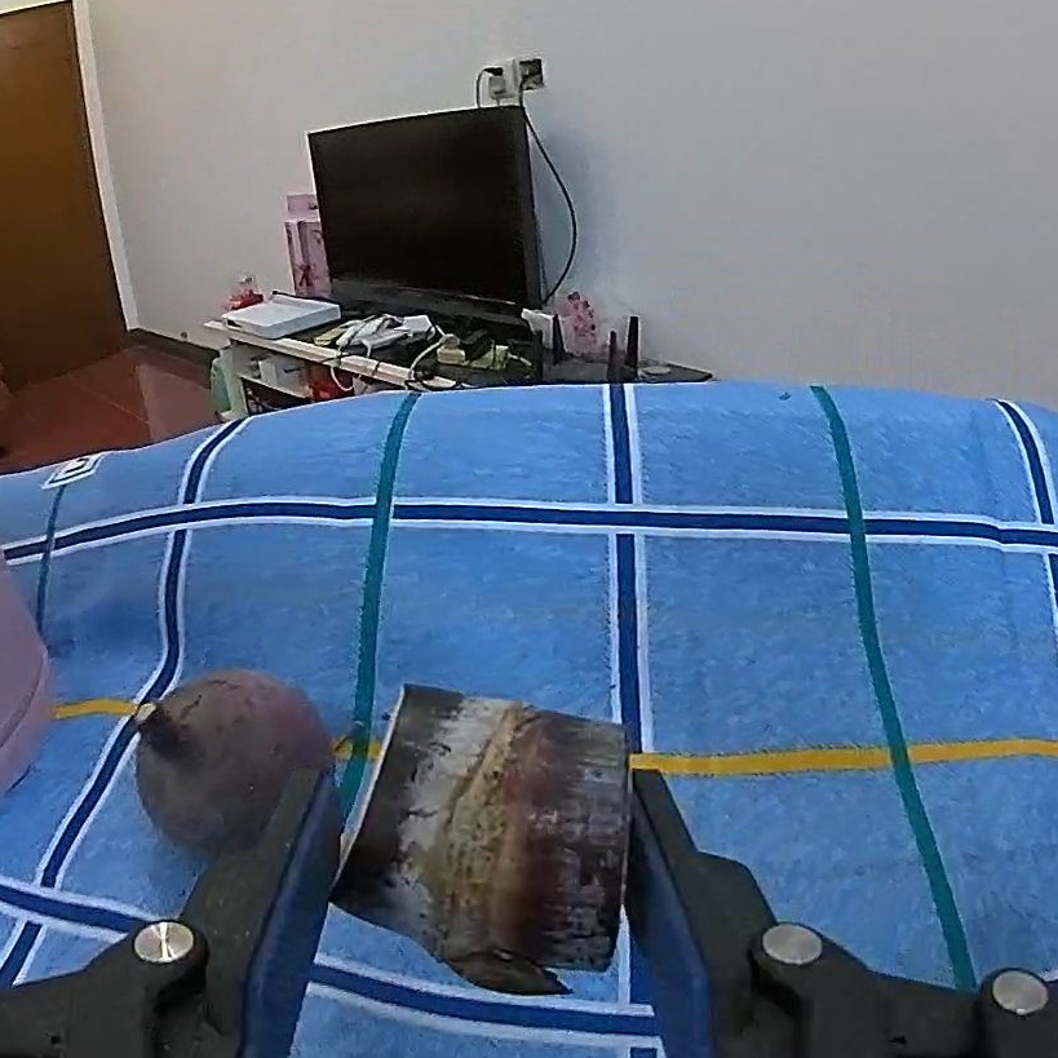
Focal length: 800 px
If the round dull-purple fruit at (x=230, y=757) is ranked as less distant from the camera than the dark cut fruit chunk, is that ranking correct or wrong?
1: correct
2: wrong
2

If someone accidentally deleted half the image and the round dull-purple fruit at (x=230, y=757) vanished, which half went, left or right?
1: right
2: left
2

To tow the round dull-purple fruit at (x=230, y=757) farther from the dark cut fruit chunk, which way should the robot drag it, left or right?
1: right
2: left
2

